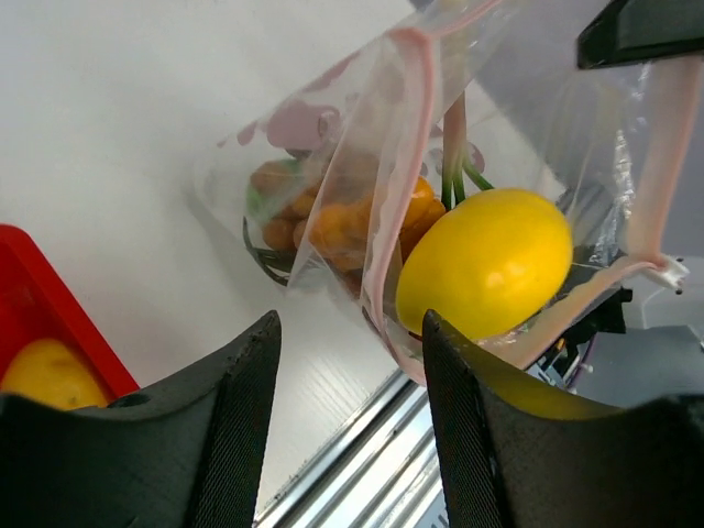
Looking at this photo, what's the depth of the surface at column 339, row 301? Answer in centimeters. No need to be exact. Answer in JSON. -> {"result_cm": 45}
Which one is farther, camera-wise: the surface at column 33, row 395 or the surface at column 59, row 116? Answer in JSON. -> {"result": "surface at column 59, row 116"}
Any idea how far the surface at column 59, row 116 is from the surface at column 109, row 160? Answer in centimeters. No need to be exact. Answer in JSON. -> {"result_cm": 6}
